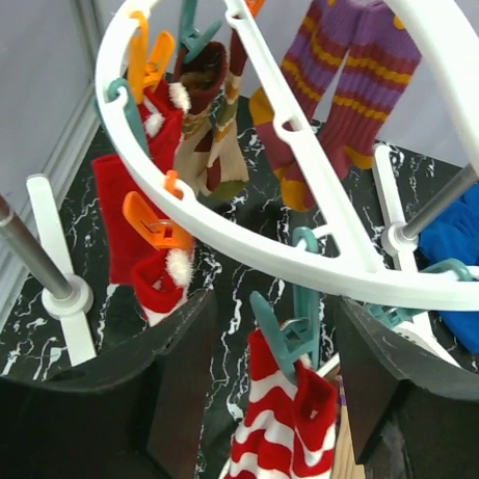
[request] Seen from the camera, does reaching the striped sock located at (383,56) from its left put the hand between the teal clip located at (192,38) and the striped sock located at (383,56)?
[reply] yes
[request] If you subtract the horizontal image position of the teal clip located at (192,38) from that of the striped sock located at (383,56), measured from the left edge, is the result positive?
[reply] yes
